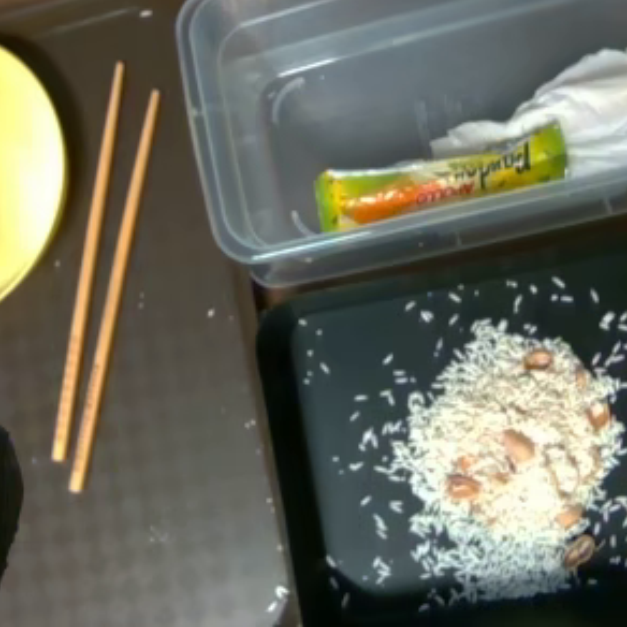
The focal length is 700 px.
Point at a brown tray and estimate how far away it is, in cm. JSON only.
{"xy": [151, 550], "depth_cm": 38.9}
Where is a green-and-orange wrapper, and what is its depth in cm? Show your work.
Position in the image: (361, 196)
Endpoints: (319, 203), (565, 153)
Apparent span = sqrt((565 - 319)^2 + (203 - 153)^2) = 251 px
Physical span ≈ 13.1 cm
Depth = focal length * physical span / apparent span = 700 * 13.1 / 251 = 36.5 cm
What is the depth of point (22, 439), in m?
0.408
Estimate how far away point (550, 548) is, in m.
0.358
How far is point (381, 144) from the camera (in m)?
0.403
